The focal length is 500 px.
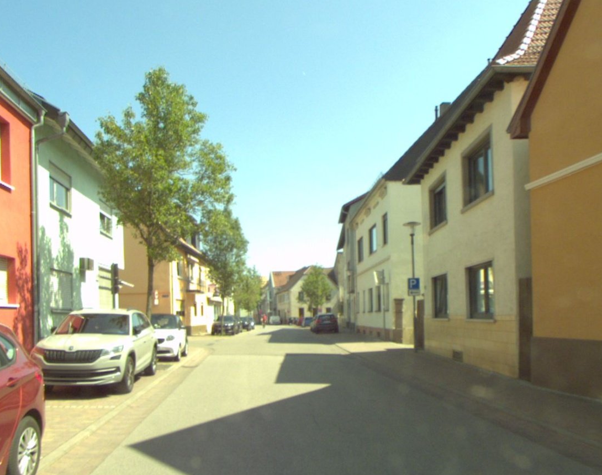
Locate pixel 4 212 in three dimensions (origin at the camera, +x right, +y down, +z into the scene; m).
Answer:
(-7.06, -0.58, 11.43)

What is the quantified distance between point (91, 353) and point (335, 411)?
19.6 feet

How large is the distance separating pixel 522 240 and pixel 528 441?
4.26m

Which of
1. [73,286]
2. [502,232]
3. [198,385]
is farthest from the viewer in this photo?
[73,286]

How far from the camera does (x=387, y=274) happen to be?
27.1 metres

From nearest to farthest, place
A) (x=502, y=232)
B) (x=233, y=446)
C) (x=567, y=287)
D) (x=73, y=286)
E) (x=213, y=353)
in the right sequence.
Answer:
(x=233, y=446)
(x=567, y=287)
(x=502, y=232)
(x=73, y=286)
(x=213, y=353)

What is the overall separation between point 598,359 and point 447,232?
9.09m

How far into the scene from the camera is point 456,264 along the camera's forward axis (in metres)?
15.4

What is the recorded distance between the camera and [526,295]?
11155mm

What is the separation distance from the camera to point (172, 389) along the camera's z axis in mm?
10882

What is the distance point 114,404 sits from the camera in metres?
8.71

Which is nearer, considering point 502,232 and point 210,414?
point 210,414

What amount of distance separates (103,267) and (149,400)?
11.0 m

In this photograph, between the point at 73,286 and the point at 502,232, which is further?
the point at 73,286

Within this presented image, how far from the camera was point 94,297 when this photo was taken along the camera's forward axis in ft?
58.3

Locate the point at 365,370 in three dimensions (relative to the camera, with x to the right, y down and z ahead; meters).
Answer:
(2.79, 6.05, 22.43)

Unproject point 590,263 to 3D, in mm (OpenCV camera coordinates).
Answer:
(4750, 506, 8951)

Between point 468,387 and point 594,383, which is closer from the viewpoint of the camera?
point 594,383

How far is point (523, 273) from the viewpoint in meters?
11.2

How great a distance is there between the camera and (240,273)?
118ft

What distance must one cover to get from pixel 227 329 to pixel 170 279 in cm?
809

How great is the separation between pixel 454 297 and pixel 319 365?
11111 mm

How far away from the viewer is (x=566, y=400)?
896 centimetres
